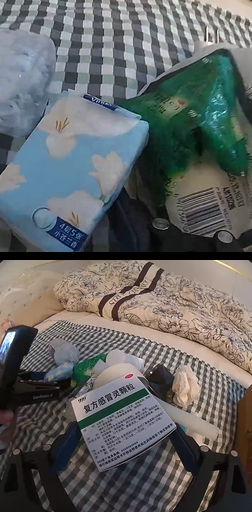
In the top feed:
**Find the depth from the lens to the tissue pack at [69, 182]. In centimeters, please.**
About 9.0 centimeters

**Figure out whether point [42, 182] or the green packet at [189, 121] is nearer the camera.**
Point [42, 182]

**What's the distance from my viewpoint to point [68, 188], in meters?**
About 0.089 meters

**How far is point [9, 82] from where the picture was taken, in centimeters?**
About 10.9 centimeters

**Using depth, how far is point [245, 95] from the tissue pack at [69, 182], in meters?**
About 0.106 meters

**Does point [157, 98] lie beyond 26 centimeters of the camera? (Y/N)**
N

